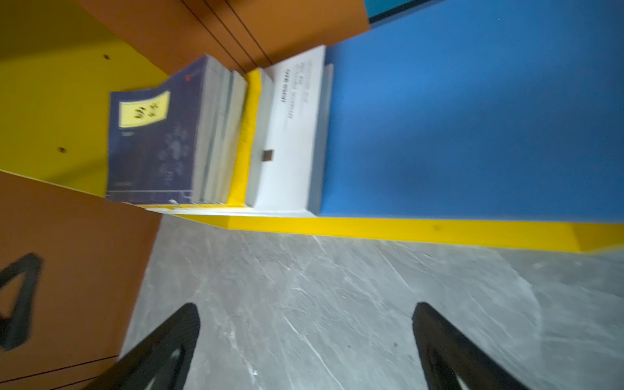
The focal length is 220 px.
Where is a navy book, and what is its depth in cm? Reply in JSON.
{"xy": [159, 129], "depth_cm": 24.5}
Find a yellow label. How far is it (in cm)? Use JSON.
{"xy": [141, 112], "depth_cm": 27.0}
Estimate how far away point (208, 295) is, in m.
0.434
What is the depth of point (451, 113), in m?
0.178
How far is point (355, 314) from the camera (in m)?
0.296
